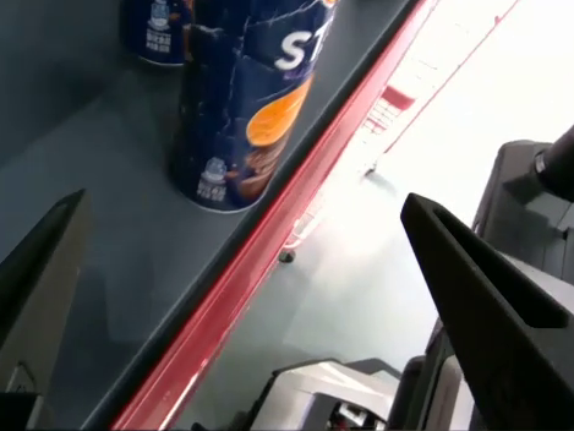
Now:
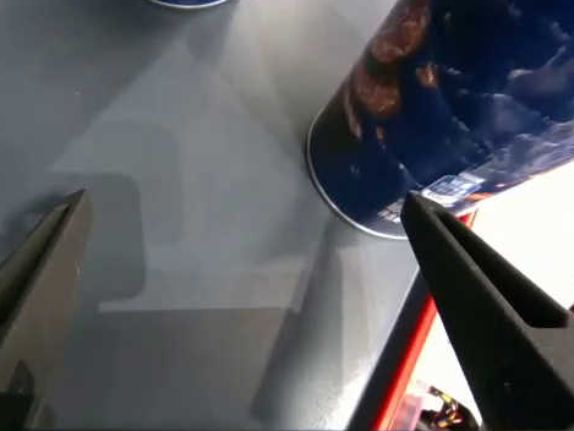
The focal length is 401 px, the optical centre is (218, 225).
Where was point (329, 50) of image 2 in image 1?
hidden
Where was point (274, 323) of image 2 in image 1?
[138, 244]
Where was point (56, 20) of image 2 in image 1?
[31, 79]
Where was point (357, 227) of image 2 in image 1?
[199, 197]
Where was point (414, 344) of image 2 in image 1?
[228, 264]
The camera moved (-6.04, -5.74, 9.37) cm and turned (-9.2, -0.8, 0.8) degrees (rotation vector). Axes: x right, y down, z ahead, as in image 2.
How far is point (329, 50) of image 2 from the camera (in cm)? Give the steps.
Same point in image 1: hidden, so can't triangulate
Depth ~ 17.7 cm
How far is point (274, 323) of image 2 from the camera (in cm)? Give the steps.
Same point in image 1: (138, 244)
Lens distortion: small
With the camera's turn undone = (138, 244) rotated by (9.2, 0.8, -0.8) degrees = (143, 181)
Shift in y = 181 - 323 = -142 px
Pixels from centre = 181 - 225 = -44 px
Depth = (focal length * move down - pixels from centre * move ahead) / shift = (401 * (-5.74) - (-44) * 9.37) / (-142) = (-2301.74 - (-412.28)) / (-142) = -1889.46 / (-142) = 13.3 cm
